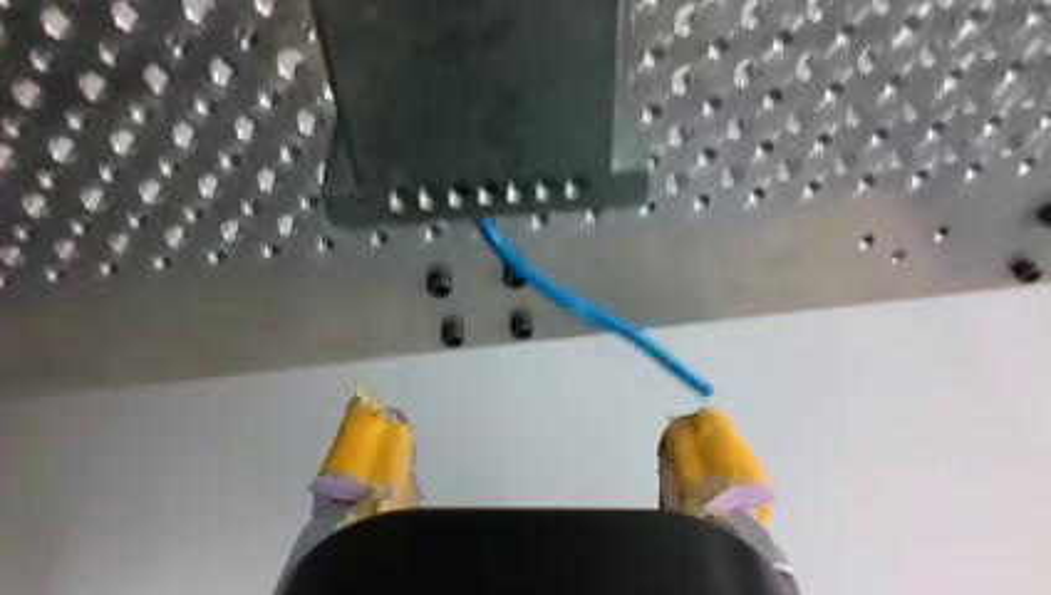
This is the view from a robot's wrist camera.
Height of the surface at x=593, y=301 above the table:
0.00 m
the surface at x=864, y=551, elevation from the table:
0.03 m
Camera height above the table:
0.21 m
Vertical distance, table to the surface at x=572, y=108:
0.13 m
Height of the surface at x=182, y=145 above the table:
0.00 m
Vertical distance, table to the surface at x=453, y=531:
0.17 m
